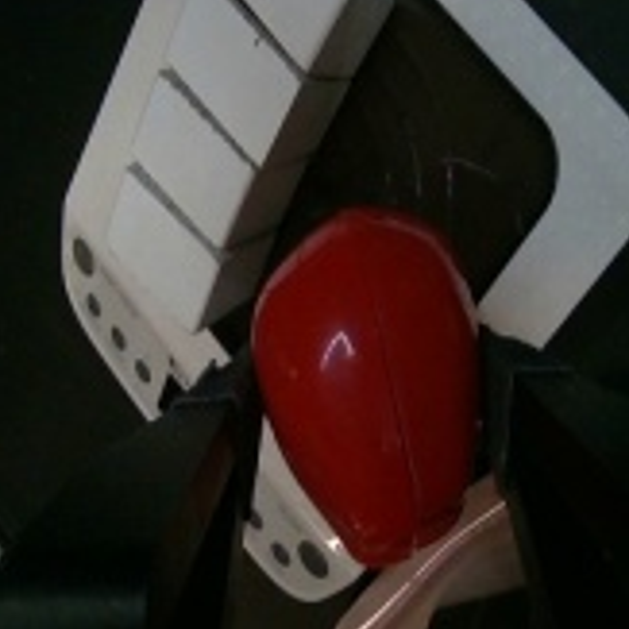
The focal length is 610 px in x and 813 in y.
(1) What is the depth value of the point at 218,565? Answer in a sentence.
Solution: Relative to the camera, the point at 218,565 sits at a depth of 0.114 metres.
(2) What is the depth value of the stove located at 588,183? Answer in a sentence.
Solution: Relative to the camera, the stove located at 588,183 sits at a depth of 0.166 metres.
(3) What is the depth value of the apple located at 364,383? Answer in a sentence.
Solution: Relative to the camera, the apple located at 364,383 sits at a depth of 0.113 metres.
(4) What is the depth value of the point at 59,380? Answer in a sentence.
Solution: Relative to the camera, the point at 59,380 sits at a depth of 0.313 metres.
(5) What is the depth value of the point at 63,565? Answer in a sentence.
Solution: Relative to the camera, the point at 63,565 sits at a depth of 0.074 metres.
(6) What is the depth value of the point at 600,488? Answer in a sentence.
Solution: Relative to the camera, the point at 600,488 sits at a depth of 0.085 metres.
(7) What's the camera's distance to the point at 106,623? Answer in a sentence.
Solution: The point at 106,623 appears at a camera distance of 0.072 metres.
